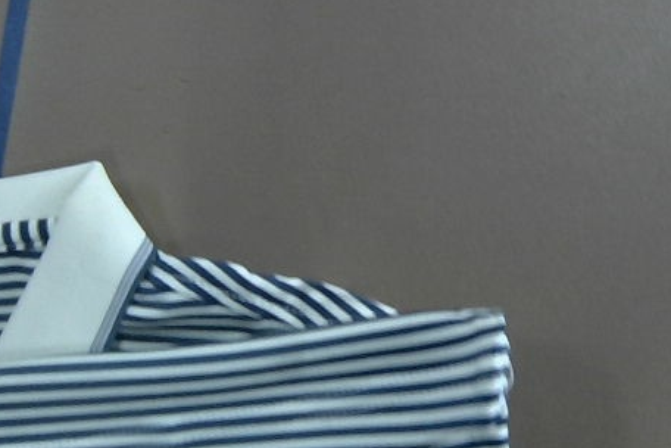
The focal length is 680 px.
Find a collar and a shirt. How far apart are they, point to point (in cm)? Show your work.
Collar: at (97, 255), depth ≈ 25.0 cm
Shirt: at (140, 389), depth ≈ 23.7 cm
Difference across the image ≈ 5.0 cm
Depth difference = 25.0 - 23.7 = 1.3 cm
Distance = √(difference across the image² + depth difference²) = √(5.0² + 1.3²) = 5.2 cm
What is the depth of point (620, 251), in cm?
23.2
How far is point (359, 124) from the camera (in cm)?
25.3
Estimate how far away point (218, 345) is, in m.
0.236
